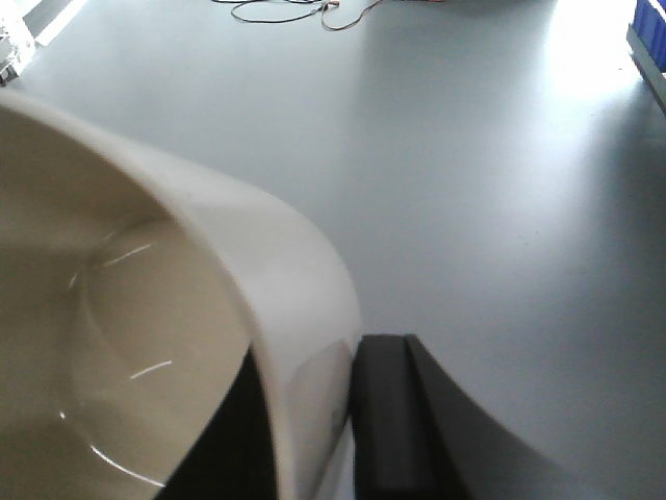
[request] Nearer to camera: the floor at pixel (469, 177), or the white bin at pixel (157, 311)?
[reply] white bin
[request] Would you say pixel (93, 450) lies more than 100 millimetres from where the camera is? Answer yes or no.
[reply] yes
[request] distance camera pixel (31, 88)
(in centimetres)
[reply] 226.8
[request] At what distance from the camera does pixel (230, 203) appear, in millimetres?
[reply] 104
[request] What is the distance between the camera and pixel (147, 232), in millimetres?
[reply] 161
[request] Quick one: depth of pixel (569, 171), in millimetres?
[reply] 1631
